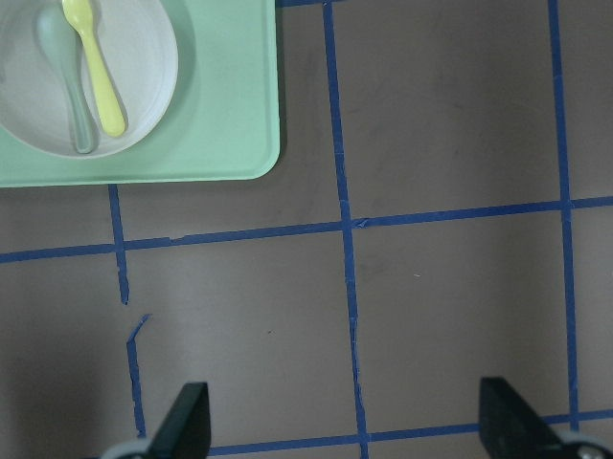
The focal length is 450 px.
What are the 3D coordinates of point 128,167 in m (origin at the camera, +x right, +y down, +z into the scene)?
(-0.190, -0.067, 0.471)

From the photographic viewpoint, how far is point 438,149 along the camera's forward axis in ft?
1.563

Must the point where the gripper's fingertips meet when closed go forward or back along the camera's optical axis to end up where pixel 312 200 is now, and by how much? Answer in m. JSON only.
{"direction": "forward", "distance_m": 0.319}

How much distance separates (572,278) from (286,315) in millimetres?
319

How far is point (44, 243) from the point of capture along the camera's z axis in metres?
0.478

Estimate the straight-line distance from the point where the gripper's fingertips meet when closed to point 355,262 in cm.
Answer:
32.9

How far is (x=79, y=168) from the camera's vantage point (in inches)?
18.52

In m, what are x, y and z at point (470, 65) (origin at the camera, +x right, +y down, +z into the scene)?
(0.172, -0.175, 0.469)

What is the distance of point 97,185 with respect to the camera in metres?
0.474

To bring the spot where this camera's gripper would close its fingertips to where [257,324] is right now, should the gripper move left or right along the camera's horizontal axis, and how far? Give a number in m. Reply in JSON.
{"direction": "left", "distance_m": 0.068}

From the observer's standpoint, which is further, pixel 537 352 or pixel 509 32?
pixel 537 352

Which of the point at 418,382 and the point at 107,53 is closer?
the point at 107,53

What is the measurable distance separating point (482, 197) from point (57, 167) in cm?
45.5

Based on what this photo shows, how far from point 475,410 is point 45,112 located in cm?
57.1

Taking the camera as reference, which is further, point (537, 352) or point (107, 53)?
point (537, 352)

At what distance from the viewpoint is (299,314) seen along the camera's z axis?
1.610ft

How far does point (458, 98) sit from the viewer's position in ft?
1.547

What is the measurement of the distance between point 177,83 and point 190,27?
59 mm

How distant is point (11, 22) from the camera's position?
0.443 m

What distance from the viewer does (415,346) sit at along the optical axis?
496 mm

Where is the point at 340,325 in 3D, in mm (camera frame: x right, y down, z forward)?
(36, 105, 493)

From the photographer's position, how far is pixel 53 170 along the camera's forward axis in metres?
0.470

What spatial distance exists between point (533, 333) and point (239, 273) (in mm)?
335

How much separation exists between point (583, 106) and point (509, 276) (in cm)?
19.9

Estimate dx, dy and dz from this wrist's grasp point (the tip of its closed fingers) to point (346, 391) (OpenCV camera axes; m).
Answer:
(0.031, 0.123, 0.339)
